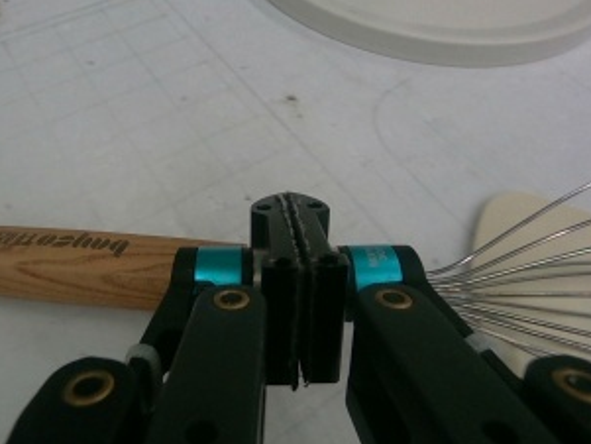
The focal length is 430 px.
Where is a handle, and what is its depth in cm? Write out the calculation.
Pixel: (2, 262)
Edges: (29, 298), (35, 228)
Size in the image = √((35 - 29)² + (298 - 228)²) = 70 px
Physical size ≈ 2.1 cm
Distance from the camera = focal length · physical size / size in the image = 430 · 2.1 / 70 = 12.9 cm
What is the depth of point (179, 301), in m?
0.08
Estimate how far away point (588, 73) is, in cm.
18.8
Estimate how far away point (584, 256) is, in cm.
13.8
